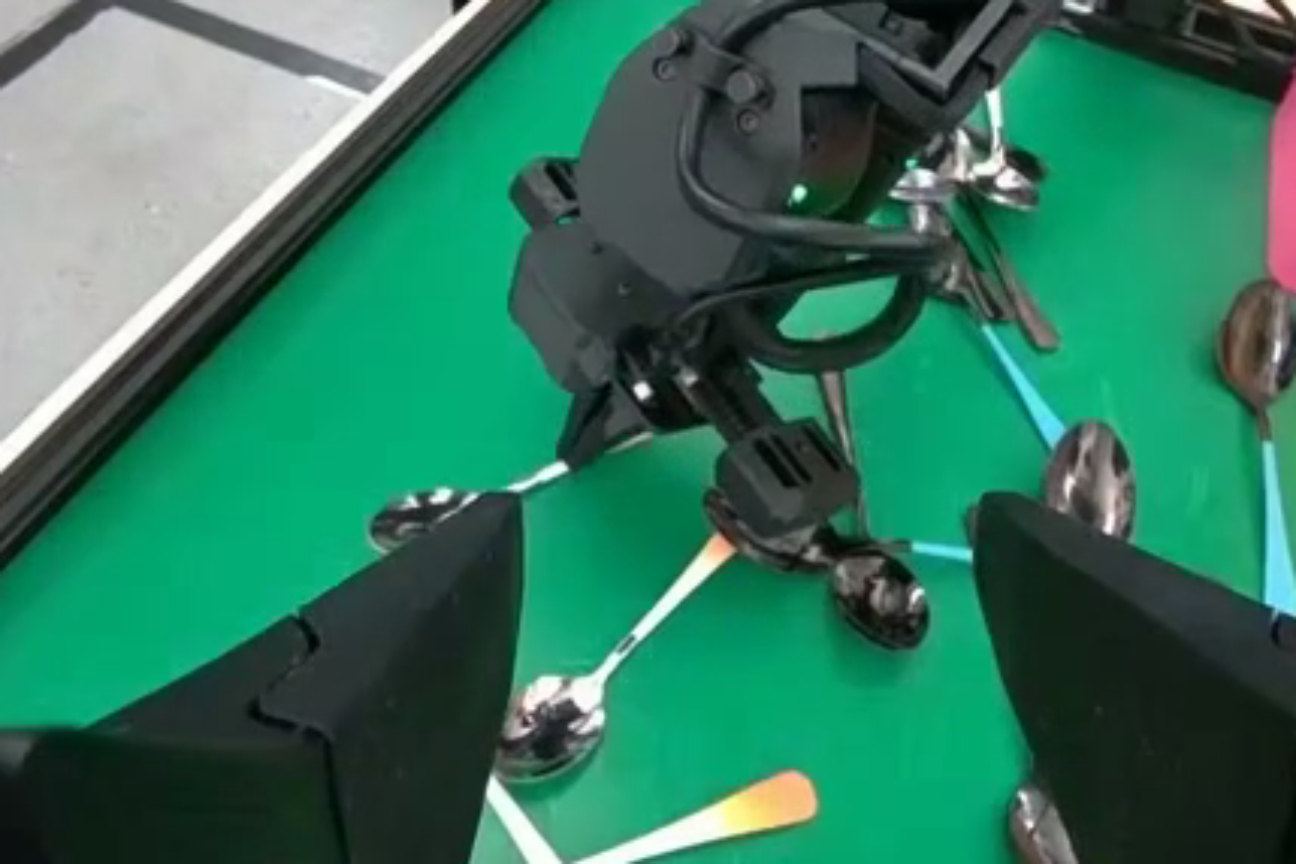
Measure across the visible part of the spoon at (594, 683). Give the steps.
Actual size: about 12.6 cm
Edge pixels: (504, 775), (732, 546)
Apparent size = sqrt((732 - 504)^2 + (775 - 546)^2) = 323 px
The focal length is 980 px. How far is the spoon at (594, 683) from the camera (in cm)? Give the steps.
Distance from the camera = focal length * actual size / apparent size = 980 * 12.6 / 323 = 38.2 cm
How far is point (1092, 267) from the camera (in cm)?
52.8
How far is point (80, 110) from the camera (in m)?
1.692
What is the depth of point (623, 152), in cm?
28.4
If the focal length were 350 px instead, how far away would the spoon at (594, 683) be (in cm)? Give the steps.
Distance from the camera = focal length * actual size / apparent size = 350 * 12.6 / 323 = 13.7 cm
